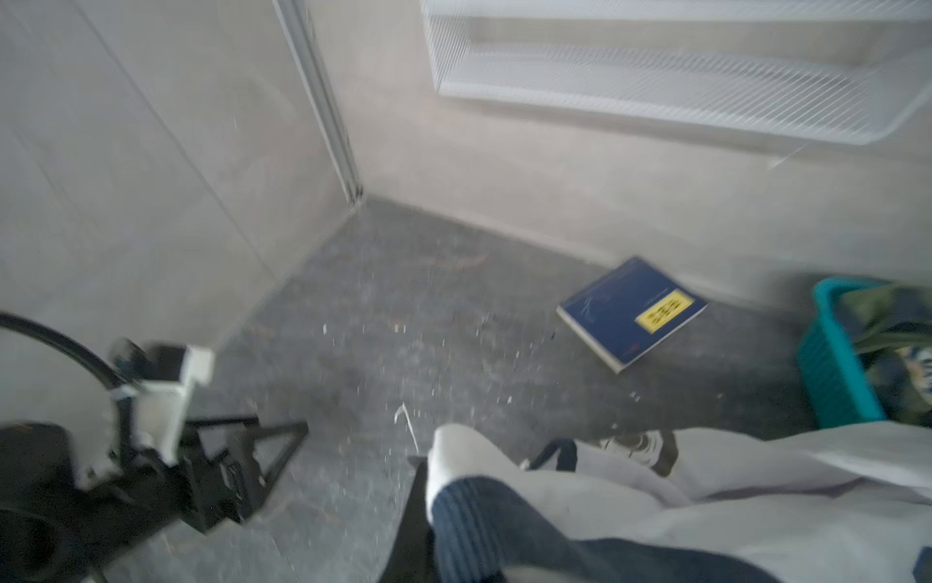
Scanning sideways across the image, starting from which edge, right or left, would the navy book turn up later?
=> Left
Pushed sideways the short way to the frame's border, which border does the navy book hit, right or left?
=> Right
